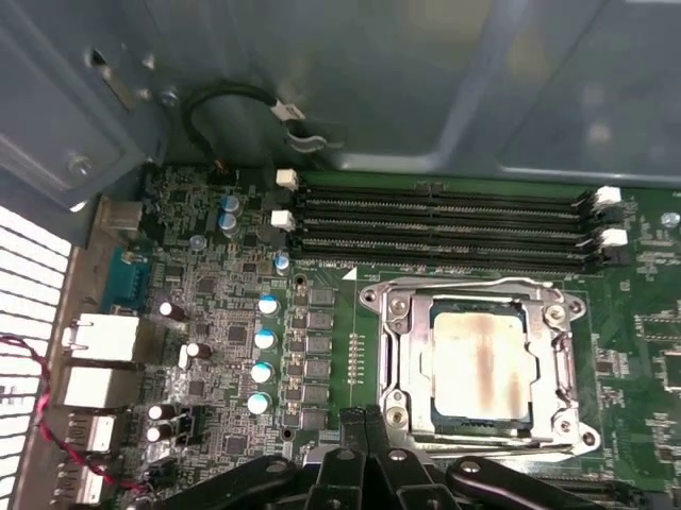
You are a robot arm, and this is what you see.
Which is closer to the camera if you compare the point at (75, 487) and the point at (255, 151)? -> That's the point at (75, 487).
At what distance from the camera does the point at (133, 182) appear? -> Around 7.8 in.
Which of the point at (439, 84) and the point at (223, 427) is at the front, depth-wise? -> That would be the point at (439, 84).
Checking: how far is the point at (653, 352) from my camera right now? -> Somewhere near 7.3 in.
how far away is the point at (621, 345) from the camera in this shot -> 7.4 in, roughly.
